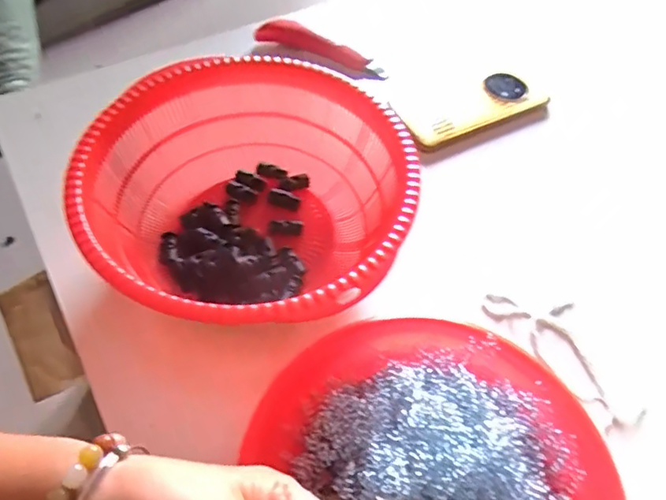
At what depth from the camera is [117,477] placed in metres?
0.23

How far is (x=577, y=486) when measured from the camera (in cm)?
33.8

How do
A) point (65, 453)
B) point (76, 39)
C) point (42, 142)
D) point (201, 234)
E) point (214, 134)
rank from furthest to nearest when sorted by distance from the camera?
point (76, 39) > point (42, 142) > point (214, 134) > point (201, 234) > point (65, 453)

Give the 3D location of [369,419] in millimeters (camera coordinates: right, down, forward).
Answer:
(23, 108, 342)

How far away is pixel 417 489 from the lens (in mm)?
292

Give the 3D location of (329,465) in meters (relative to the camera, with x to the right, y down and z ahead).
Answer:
(-0.002, 0.132, 0.330)

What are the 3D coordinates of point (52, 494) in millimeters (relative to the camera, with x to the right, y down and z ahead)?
(-119, 103, 228)

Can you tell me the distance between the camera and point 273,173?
47.0 centimetres

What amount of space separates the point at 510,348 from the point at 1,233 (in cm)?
93.3

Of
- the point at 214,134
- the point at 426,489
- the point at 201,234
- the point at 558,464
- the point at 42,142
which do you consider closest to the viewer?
the point at 426,489

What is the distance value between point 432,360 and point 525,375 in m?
0.06

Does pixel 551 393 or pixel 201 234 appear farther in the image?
pixel 201 234

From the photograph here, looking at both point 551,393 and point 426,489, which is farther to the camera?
point 551,393

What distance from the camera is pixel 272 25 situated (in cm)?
58.7

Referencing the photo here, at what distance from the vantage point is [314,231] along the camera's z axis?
0.45m

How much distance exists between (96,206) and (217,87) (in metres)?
0.14

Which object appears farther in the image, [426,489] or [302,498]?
[426,489]

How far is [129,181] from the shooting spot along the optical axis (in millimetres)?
422

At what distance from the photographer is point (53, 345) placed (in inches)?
25.05

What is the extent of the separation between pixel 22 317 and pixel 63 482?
0.50 metres

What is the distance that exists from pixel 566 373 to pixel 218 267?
0.874ft

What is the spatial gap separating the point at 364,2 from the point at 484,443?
2.411ft

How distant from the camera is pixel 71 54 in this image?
1.32 m
